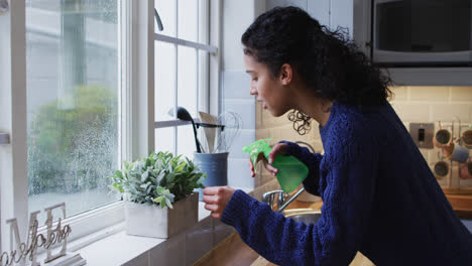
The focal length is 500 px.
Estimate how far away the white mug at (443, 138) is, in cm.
286.5
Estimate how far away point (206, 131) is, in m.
2.068
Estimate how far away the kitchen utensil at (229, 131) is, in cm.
234.8
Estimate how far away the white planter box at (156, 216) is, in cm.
143.8
